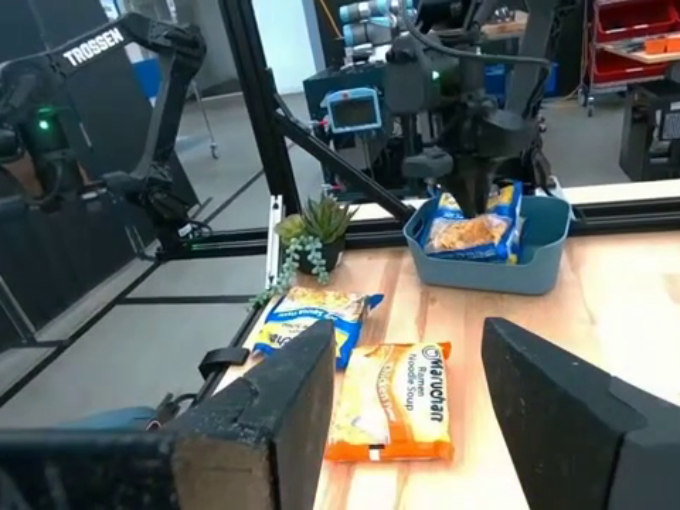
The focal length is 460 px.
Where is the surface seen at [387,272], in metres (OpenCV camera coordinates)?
(0.070, 0.026, 0.669)

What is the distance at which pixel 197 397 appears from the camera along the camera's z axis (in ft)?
1.672

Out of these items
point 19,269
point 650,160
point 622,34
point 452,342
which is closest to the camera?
point 452,342

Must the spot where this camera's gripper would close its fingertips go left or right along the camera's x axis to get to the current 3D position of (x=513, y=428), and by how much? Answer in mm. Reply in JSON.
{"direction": "right", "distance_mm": 18}

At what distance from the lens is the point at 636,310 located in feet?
1.612

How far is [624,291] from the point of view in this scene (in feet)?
1.720

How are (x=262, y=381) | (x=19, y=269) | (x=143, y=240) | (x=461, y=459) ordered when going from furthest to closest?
(x=143, y=240)
(x=19, y=269)
(x=461, y=459)
(x=262, y=381)

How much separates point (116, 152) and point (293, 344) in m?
3.161

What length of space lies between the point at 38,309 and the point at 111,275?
1.639 feet

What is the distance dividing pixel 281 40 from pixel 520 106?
421.5 cm

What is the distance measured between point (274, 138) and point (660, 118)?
2.534 metres

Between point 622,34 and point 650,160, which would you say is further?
point 622,34

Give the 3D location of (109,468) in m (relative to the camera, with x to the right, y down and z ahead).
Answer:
(-0.018, 0.017, 0.036)

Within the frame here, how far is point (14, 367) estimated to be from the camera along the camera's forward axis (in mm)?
2103

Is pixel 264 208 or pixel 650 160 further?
pixel 264 208

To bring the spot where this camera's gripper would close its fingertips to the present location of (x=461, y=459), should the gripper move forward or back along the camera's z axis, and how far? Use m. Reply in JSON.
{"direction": "forward", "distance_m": 0.271}

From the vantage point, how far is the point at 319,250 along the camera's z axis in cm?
65.4

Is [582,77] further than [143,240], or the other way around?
[582,77]

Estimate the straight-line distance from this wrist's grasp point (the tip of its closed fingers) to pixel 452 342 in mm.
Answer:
422

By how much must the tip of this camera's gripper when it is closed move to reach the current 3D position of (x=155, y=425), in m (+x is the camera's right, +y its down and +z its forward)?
(-0.185, 0.137, 0.318)

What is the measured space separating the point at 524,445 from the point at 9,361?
261.3 cm

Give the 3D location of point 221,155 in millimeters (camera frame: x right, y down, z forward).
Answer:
(-1146, -972, 4543)

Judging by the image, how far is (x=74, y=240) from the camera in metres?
2.580

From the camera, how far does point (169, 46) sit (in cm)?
74.3

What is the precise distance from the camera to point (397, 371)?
44.0cm

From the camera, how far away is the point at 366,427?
0.399m

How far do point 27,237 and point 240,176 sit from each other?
179.7 cm
